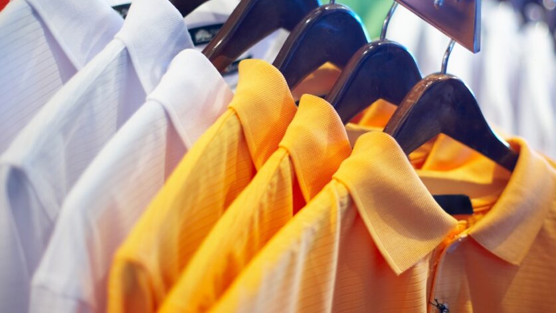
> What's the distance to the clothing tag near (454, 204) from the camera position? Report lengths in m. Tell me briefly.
Around 1.35 meters.
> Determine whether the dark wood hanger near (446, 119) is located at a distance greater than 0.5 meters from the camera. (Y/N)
Y
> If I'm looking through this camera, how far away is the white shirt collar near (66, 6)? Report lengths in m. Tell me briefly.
Roughly 1.18 meters from the viewpoint.
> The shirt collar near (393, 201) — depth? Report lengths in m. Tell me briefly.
Depth: 1.16 meters.
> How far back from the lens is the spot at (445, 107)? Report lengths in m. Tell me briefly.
1.25 meters.
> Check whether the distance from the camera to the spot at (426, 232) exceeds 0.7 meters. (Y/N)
Y
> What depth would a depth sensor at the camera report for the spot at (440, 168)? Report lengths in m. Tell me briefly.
1.43 meters, roughly.
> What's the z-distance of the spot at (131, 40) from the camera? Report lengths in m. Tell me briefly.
About 1.16 meters.
